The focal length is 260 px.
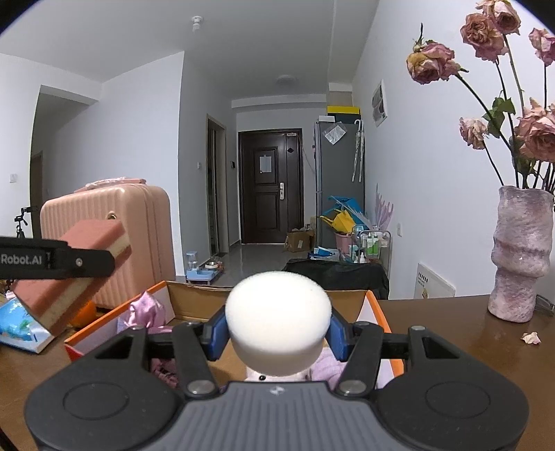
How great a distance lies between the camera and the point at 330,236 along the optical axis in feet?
9.532

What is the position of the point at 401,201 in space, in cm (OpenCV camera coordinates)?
(83.7, -33.1, 159.0)

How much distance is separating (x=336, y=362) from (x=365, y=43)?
2919mm

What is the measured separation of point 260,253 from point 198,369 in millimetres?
4133

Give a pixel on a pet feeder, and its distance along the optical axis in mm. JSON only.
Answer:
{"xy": [204, 272], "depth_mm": 2822}

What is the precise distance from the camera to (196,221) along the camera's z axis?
309.1cm

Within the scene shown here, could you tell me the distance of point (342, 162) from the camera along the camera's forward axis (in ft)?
9.002

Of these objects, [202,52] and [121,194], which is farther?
[202,52]

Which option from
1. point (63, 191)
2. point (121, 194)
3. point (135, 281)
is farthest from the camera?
point (63, 191)

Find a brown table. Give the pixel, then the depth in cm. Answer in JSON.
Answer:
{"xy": [451, 319], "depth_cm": 37.1}

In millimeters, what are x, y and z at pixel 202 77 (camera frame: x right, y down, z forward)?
(-1016, -2319, 2780)

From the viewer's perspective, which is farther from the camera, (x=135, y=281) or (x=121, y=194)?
(x=135, y=281)

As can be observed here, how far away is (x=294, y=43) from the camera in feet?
7.348

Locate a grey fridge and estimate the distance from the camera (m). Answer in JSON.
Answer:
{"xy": [338, 184], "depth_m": 2.808}

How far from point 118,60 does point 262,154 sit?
3.056 meters

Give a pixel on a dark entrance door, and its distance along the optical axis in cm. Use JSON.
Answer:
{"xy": [270, 194], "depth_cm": 468.0}

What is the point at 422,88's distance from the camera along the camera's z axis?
100.7 cm

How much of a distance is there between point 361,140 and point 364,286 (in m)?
2.167

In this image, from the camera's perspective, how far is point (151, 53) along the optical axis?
2049 mm

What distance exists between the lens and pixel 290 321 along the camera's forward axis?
0.367 feet

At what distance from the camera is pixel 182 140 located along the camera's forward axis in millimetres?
2526
